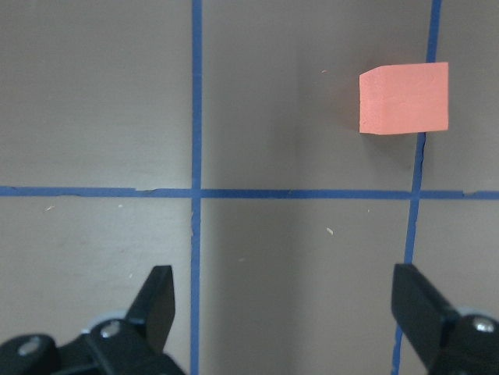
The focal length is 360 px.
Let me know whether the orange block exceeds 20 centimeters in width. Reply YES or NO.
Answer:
NO
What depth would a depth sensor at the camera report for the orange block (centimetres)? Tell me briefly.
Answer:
32.1 centimeters, roughly.
